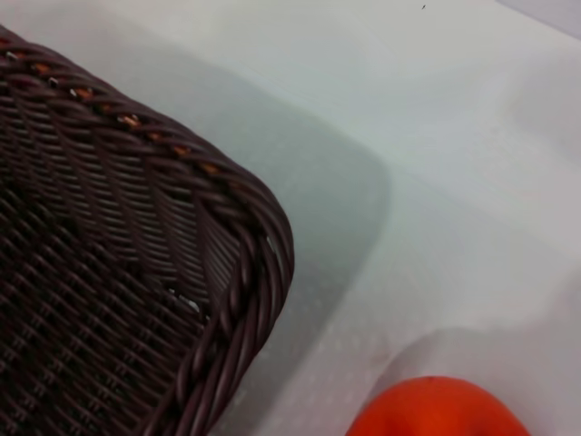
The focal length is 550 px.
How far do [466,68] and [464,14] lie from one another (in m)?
0.05

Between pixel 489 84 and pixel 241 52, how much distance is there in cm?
19.1

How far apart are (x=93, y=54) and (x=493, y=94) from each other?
1.011 ft

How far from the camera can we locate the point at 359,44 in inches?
17.08

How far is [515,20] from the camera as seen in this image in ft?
1.44

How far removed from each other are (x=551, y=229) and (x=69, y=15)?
0.40 m

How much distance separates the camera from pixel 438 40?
433mm

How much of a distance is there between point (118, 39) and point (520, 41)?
12.42 inches

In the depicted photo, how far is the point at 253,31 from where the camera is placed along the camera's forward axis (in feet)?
1.45

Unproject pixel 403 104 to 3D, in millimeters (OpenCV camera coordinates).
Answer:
(79, -86, 409)

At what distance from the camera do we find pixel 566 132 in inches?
15.54

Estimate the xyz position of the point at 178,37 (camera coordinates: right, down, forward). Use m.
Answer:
(-0.094, -0.145, 0.441)

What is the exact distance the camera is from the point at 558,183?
37.9 centimetres

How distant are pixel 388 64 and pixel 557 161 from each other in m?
0.14

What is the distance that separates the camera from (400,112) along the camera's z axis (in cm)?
40.7

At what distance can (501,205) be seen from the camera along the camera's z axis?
0.37 metres

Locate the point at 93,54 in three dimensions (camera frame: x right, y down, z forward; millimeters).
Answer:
(-159, -129, 435)

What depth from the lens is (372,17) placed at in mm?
445
